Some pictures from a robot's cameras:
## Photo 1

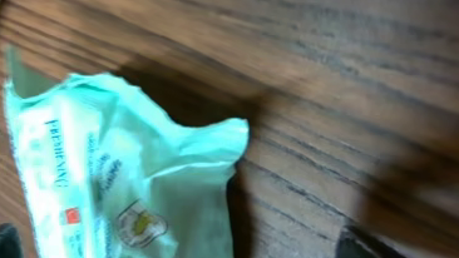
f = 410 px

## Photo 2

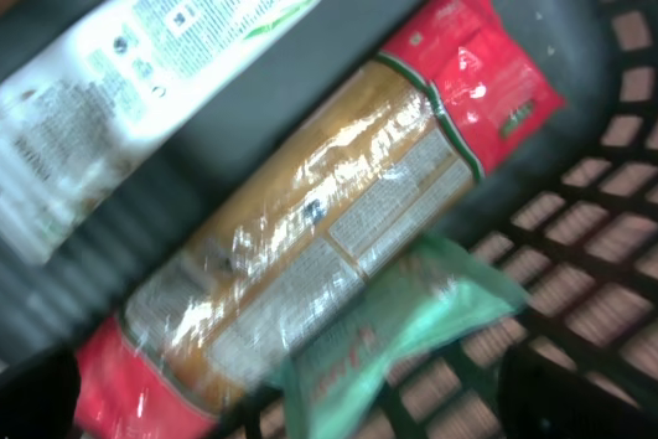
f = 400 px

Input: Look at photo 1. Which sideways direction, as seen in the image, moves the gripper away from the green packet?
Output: right
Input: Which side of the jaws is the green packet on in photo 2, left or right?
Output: right
